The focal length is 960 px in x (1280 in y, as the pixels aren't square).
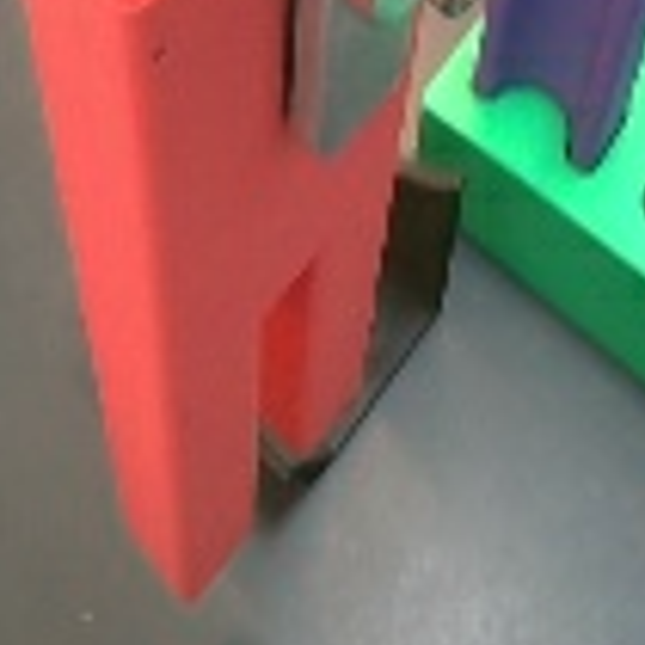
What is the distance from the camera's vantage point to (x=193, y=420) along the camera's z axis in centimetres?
17.4

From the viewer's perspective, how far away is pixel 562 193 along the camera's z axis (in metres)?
0.41

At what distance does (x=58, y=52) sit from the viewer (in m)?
0.12

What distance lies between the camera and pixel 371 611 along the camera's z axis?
39.0 centimetres

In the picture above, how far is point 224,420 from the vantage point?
0.608 feet

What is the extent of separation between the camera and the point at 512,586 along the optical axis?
1.300ft

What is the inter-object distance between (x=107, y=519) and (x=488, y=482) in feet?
0.52

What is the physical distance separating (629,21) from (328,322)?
0.21m

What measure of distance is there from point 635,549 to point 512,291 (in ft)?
0.32

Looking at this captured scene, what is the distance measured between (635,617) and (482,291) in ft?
0.40

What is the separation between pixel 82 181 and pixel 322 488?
0.28 metres

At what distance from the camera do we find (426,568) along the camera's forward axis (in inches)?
15.66

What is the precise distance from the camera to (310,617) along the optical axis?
0.39 m

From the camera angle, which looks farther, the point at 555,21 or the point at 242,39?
the point at 555,21

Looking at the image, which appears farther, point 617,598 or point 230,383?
point 617,598

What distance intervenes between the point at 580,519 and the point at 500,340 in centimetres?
6.7

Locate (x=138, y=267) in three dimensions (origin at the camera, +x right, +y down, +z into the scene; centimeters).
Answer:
(-2.7, -0.6, 13.8)

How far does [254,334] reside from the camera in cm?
17.6

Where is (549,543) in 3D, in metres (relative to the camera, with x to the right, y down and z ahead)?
(0.090, 0.066, 0.404)

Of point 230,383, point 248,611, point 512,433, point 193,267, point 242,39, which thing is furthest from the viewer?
point 512,433

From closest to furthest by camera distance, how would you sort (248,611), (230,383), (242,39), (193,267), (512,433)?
(242,39)
(193,267)
(230,383)
(248,611)
(512,433)

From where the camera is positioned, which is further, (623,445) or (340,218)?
(623,445)

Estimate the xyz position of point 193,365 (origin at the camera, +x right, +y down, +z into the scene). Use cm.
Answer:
(-2.2, 0.5, 16.3)
